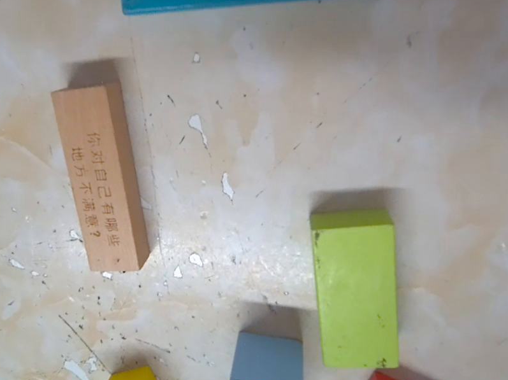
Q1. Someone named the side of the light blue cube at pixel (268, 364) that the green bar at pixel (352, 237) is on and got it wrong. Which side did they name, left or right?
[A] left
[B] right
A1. A

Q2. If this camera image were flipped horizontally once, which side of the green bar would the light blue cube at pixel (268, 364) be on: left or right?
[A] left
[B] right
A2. B

